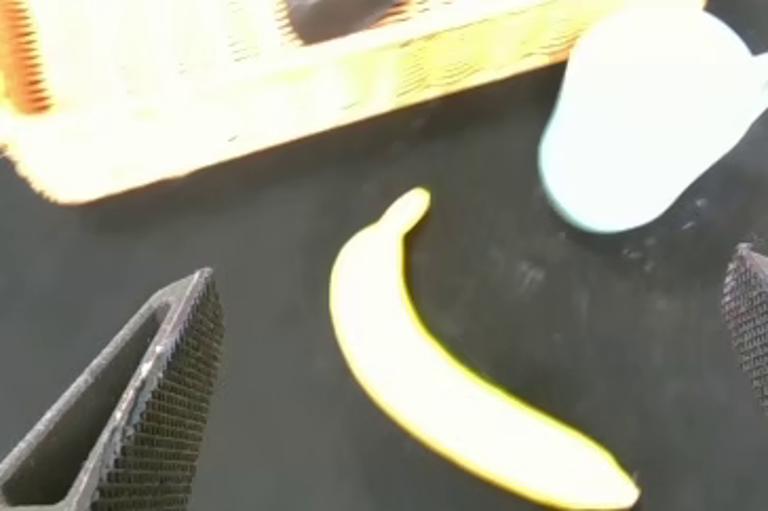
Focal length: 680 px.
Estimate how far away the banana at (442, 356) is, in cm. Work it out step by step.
Physical size ≈ 16.0 cm
Edge pixels: (356, 235), (549, 507)
Size in pixels = √((549 - 356)² + (507 - 235)²) = 334 px
Distance = focal length · physical size / size in pixels = 680 · 16.0 / 334 = 32.6 cm
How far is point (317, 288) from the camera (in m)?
0.352
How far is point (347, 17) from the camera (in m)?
0.359
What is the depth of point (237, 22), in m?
0.385
